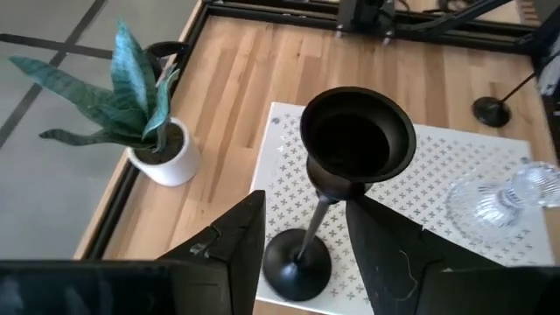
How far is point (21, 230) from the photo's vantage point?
1296 mm

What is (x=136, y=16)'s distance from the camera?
1925 millimetres

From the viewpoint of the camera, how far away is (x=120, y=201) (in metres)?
0.46

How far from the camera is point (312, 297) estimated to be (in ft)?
0.86

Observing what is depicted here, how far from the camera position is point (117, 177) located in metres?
0.47

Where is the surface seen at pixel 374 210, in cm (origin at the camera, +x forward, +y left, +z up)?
(8.6, -2.8, -1.5)

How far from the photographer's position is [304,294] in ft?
0.85

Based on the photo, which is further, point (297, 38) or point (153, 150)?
point (297, 38)

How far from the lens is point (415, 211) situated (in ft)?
1.01

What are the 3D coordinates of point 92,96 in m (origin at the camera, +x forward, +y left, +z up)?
(0.347, 0.234, 0.078)

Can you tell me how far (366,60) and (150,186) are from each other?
49.9 centimetres

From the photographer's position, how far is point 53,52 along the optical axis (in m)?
1.78

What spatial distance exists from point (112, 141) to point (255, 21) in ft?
1.54

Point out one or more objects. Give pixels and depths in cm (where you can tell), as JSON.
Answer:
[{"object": "stem", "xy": [319, 214]}, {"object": "small top cup", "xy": [358, 139], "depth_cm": 10.0}]

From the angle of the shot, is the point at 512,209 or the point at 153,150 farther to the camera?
the point at 153,150

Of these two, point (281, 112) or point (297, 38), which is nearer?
point (281, 112)

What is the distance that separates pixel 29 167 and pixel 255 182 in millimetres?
1683

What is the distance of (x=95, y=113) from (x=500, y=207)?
0.45 meters
